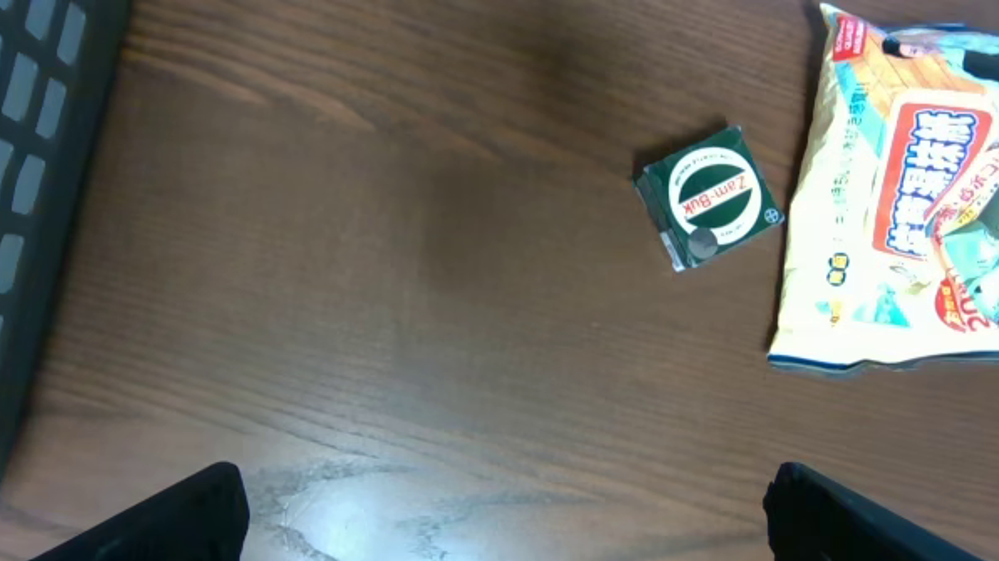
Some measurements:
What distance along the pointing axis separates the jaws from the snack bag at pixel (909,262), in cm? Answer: 20.6 cm
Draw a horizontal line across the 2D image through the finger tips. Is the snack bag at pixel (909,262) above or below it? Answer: above
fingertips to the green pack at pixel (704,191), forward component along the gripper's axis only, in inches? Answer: 9.1 in
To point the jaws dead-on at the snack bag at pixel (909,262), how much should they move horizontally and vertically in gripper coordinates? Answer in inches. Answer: right by 8.8 in, down by 1.5 in
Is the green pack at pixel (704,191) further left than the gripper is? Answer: no
